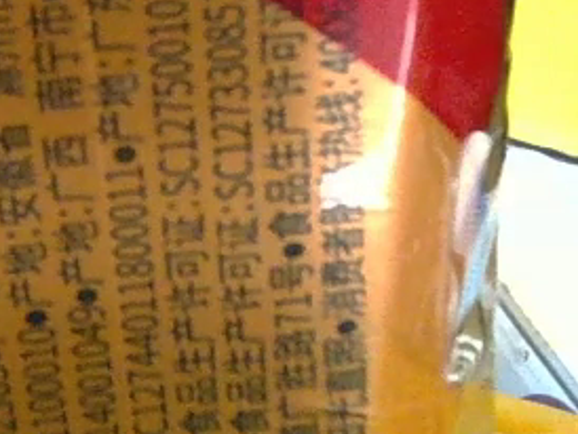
How much farther than the point at [216, 154] is the point at [515, 112] from the camera? I need it in cm. No need to be exact.
Answer: 10 cm
Tell me if the point at [469, 382] is beyond 15 cm from the camera.
Answer: nope
So how far away from us is the point at [437, 418] in this picture? I need it in cm. No need to be exact.
Answer: 7 cm
